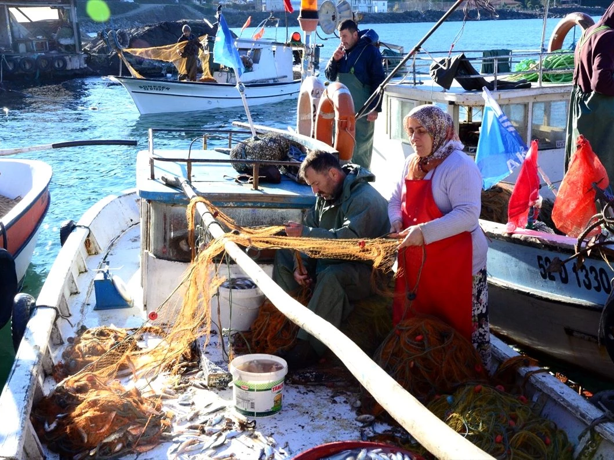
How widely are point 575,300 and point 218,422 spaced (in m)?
3.72

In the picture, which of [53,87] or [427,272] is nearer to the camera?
[427,272]

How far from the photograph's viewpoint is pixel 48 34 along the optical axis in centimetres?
4832

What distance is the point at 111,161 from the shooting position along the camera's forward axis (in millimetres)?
19945

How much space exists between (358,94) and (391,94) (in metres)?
0.71

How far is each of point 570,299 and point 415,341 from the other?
281 centimetres

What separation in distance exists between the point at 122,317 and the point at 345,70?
4.23 m

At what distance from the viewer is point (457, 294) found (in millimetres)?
4282

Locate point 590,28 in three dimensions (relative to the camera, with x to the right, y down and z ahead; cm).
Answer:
(254, -180, 618)

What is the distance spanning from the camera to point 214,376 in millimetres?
4586

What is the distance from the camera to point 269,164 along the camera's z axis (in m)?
5.60

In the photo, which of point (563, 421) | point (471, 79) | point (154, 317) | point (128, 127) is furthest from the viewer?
point (128, 127)

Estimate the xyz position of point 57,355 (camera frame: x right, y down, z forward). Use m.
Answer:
(-1.86, 0.93, 5.18)

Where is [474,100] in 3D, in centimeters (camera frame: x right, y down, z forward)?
(190, -147, 783)

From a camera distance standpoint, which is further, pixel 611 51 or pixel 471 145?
pixel 471 145

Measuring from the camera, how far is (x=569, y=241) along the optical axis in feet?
20.1

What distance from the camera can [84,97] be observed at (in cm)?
3564

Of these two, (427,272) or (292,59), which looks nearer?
(427,272)

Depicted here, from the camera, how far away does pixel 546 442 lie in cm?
372

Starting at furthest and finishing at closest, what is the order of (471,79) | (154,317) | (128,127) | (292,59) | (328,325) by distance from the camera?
(292,59)
(128,127)
(471,79)
(154,317)
(328,325)

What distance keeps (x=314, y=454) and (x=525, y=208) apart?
4.28m

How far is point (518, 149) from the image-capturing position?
6.74 metres

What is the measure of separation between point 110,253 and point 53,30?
45.6 metres
